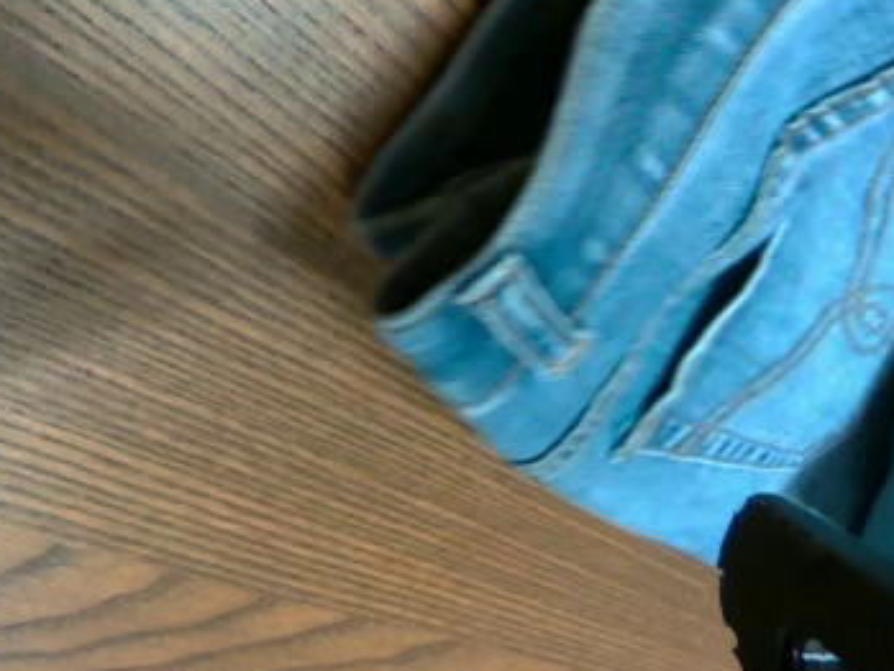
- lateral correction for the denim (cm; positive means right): +10.0
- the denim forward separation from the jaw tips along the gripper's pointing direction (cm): 11.3
